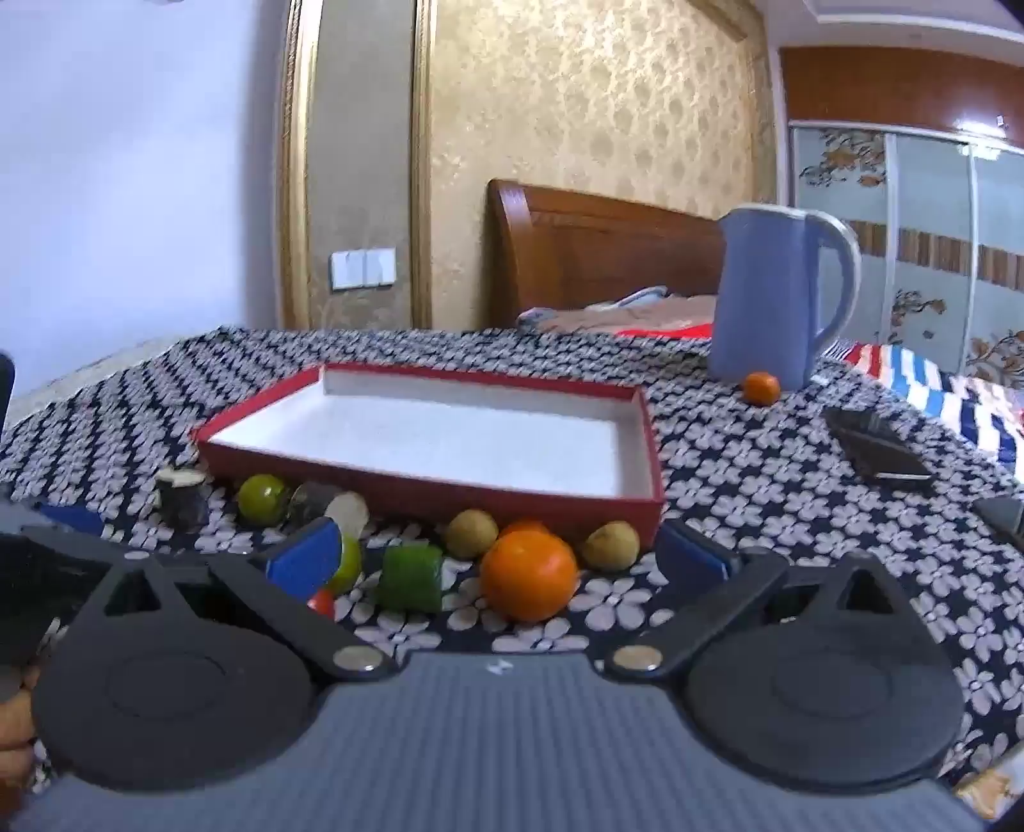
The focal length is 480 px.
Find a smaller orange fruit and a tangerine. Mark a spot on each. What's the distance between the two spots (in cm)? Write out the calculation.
Smaller orange fruit: pixel (762, 391), depth ≈ 46.8 cm
Tangerine: pixel (528, 573), depth ≈ 19.3 cm
Offset across the image ≈ 29.1 cm
Depth offset = 46.8 − 19.3 = 27.5 cm
Distance = √(offset across the image² + depth offset²) = √(29.1² + 27.5²) = 40.0 cm
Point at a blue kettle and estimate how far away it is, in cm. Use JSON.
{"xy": [766, 328], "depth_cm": 52.2}
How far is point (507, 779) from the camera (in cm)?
3.7
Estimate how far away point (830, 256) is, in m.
2.754
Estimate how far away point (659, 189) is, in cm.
186.4
